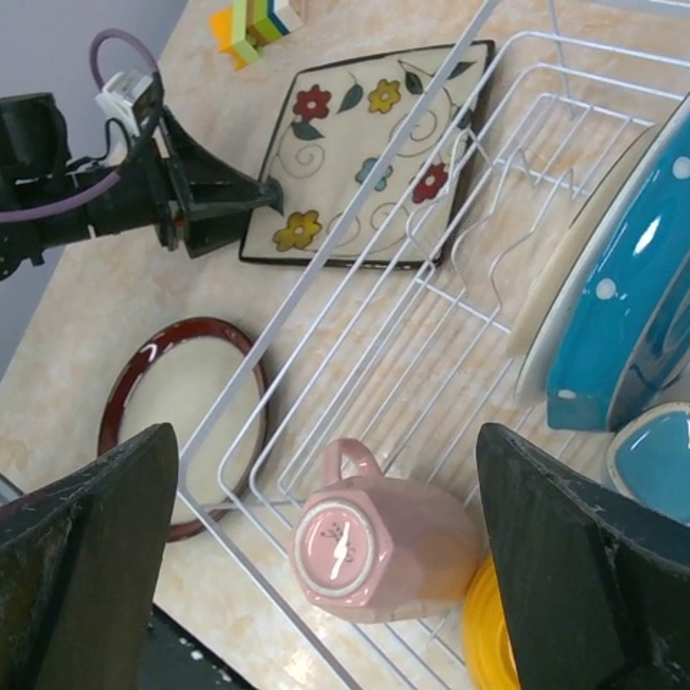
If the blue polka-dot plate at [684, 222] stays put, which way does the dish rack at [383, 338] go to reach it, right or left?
Right

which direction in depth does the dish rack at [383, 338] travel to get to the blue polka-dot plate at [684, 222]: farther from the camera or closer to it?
Closer

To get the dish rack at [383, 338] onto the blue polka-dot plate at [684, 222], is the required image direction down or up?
Up

